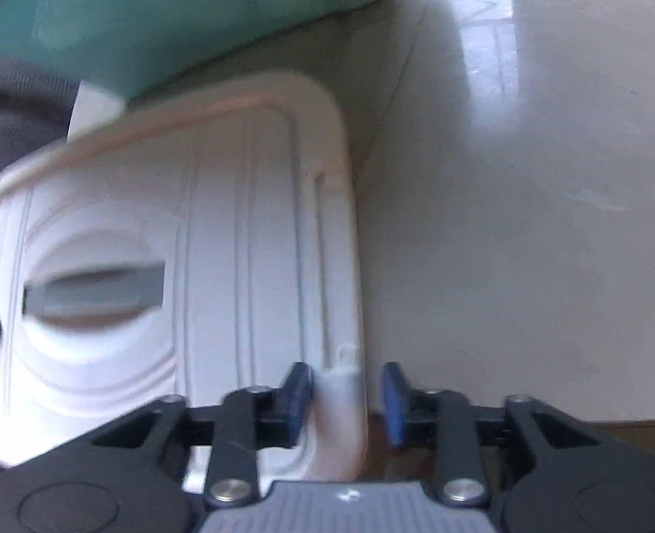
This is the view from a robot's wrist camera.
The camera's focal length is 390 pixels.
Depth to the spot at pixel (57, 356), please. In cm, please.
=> 17.2 centimetres.
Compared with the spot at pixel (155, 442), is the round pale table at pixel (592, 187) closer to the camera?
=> No.
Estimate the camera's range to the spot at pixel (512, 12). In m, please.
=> 0.178 metres.
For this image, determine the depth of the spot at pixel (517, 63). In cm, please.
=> 17.2 centimetres.
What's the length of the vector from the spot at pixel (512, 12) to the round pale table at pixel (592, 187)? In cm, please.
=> 11.8 centimetres.
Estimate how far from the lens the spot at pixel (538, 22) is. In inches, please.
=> 6.7 inches.
